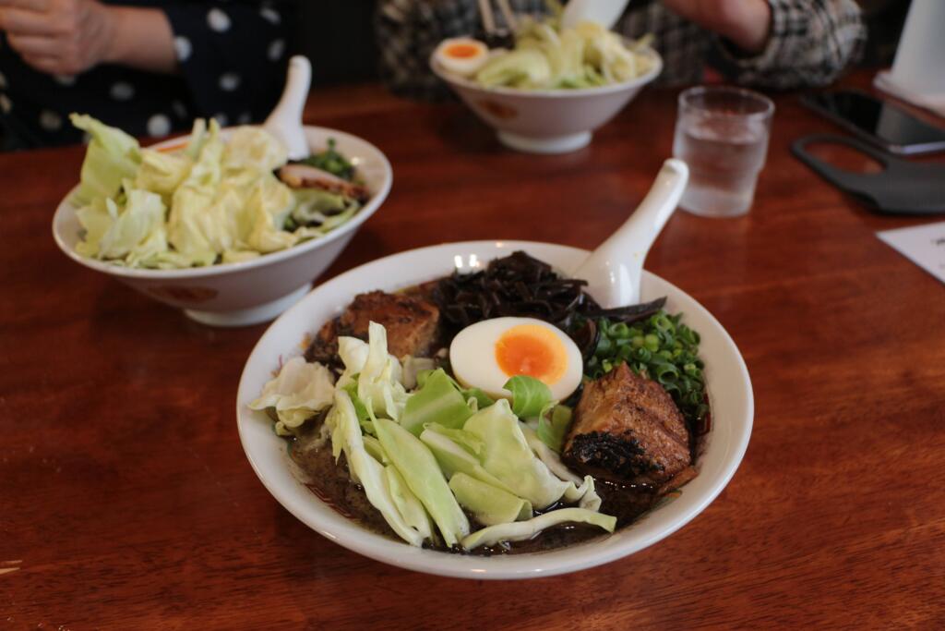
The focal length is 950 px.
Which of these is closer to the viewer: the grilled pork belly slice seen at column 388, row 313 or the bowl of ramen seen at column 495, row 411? The bowl of ramen.
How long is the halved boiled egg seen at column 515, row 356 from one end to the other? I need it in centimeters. 5.7 cm.
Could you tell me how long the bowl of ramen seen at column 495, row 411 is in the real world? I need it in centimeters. 20.0 cm.
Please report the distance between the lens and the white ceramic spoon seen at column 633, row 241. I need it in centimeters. 45.0 cm.
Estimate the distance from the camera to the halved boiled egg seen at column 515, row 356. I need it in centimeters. 40.8 cm.
